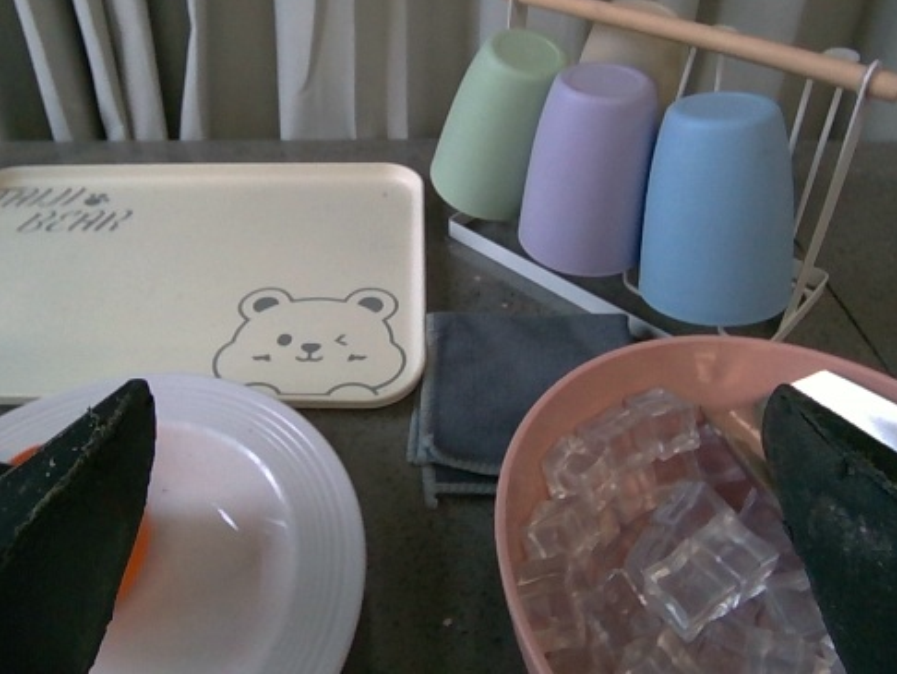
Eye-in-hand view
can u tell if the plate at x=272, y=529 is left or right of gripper Left.
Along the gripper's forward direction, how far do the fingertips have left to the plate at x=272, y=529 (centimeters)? Approximately 14.2 centimeters.
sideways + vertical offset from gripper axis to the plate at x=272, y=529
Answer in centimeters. Left 6.5 centimeters, down 20.5 centimeters.
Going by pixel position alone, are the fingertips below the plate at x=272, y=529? No.
